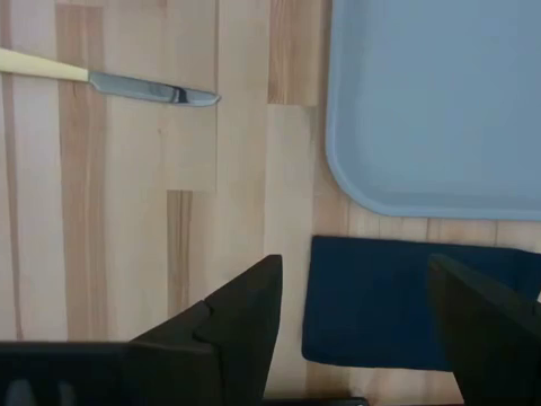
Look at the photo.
- the dark napkin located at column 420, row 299 left-right relation to gripper: Right
- gripper advance to level with the dark napkin: 200mm
- TCP vertical move in camera frame for the dark napkin: Down
